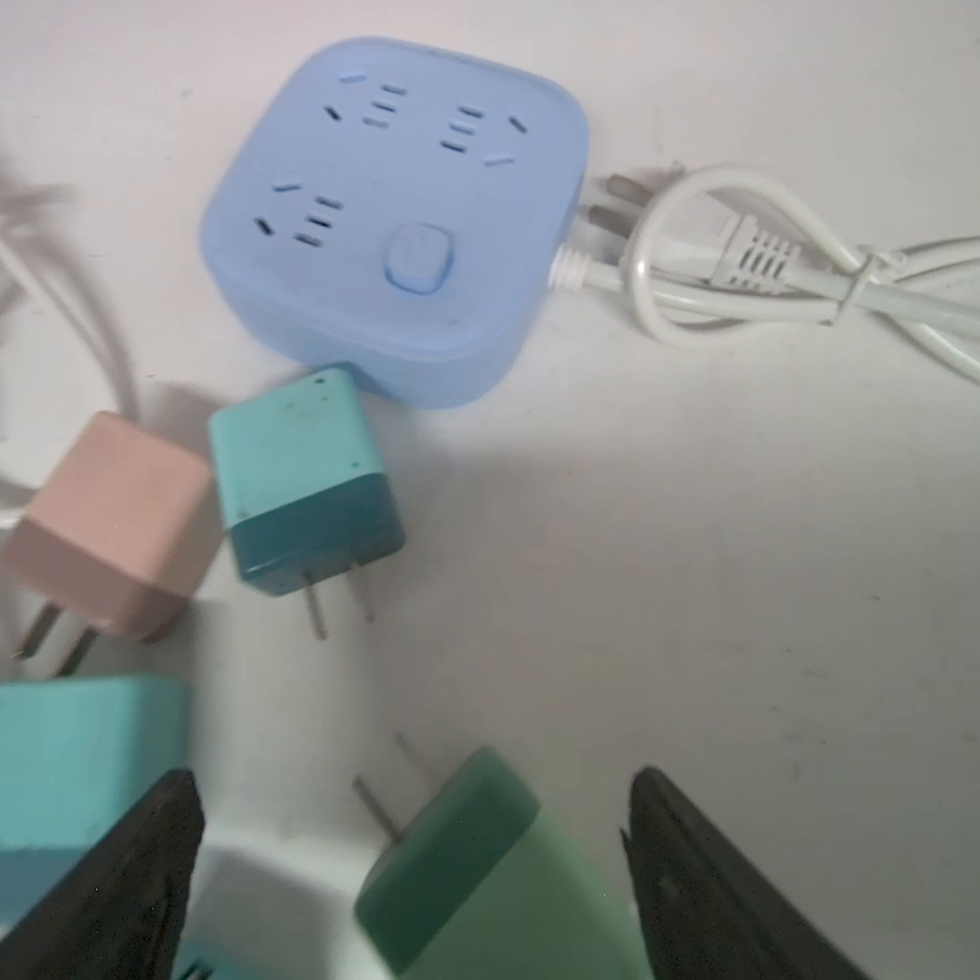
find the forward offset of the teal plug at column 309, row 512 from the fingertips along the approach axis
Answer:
54 mm
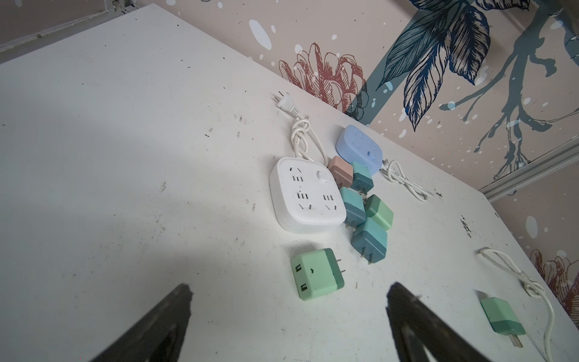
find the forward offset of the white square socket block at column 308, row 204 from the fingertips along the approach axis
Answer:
149 mm
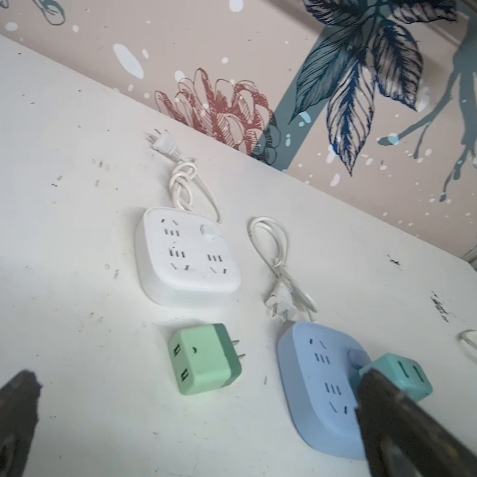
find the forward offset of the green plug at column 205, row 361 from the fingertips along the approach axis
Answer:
104 mm
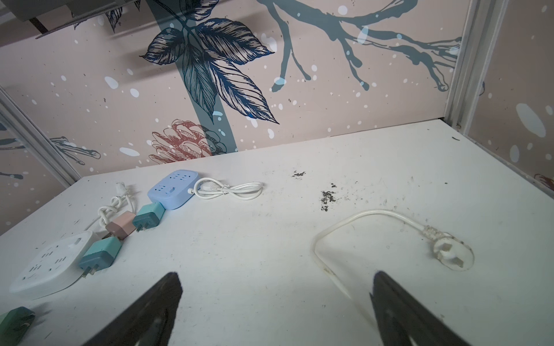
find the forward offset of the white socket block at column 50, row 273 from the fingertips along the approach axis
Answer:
147 mm
